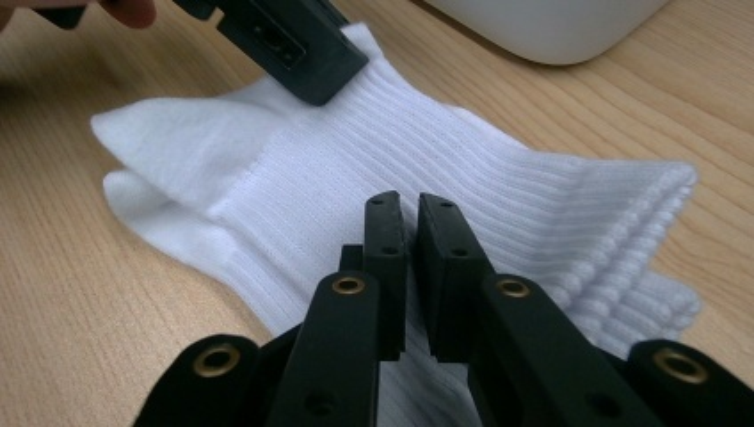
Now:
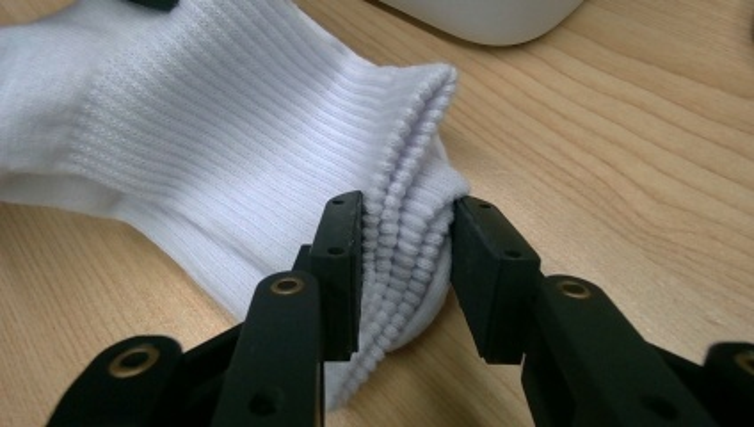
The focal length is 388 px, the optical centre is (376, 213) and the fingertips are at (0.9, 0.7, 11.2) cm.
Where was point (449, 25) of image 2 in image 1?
[499, 38]
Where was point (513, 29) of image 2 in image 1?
[563, 49]
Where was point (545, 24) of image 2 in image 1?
[593, 49]
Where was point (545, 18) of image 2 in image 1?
[594, 44]
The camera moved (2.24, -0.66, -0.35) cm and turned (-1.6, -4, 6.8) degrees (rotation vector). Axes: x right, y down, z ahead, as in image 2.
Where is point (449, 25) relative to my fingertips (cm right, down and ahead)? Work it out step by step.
In image 1: (499, 38)
Lens distortion: small
With the camera's turn undone = (499, 38) rotated by (1.6, 4, -6.8) degrees = (508, 5)
Disparity in x = 508 - 449 = 59 px
Pixels from centre = 508 - 376 = 132 px
Depth = (focal length * move right - pixels from centre * move ahead) / disparity = (388 * 2.24 - 132 * (-0.35)) / 59 = (869.12 - (-46.2)) / 59 = 915.32 / 59 = 15.5 cm
Right of the camera = (x - centre x) * depth / focal length = (449 - 376) * 15.5 / 388 = 2.9 cm
Down from the camera = (y - centre y) * depth / focal length = (25 - 213) * 15.5 / 388 = -7.5 cm
Offset = (right, down, depth) - fingertips = (2.9, -7.5, 15.5) - (0.9, 0.7, 11.2) = (2.0, -8.2, 4.3) cm
If I closed now, would that point be between the fingertips? no
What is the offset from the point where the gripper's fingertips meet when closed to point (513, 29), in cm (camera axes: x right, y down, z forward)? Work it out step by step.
In image 1: (563, 49)
Lens distortion: small
With the camera's turn undone = (563, 49) rotated by (1.6, 4, -6.8) degrees = (578, 6)
Disparity in x = 578 - 513 = 65 px
Pixels from centre = 578 - 376 = 202 px
Depth = (focal length * move right - pixels from centre * move ahead) / disparity = (388 * 2.24 - 202 * (-0.35)) / 65 = (869.12 - (-70.7)) / 65 = 939.82 / 65 = 14.5 cm
Right of the camera = (x - centre x) * depth / focal length = (513 - 376) * 14.5 / 388 = 5.1 cm
Down from the camera = (y - centre y) * depth / focal length = (29 - 213) * 14.5 / 388 = -6.9 cm
Offset = (right, down, depth) - fingertips = (5.1, -6.9, 14.5) - (0.9, 0.7, 11.2) = (4.2, -7.6, 3.3) cm
If I closed now, would that point be between the fingertips? no
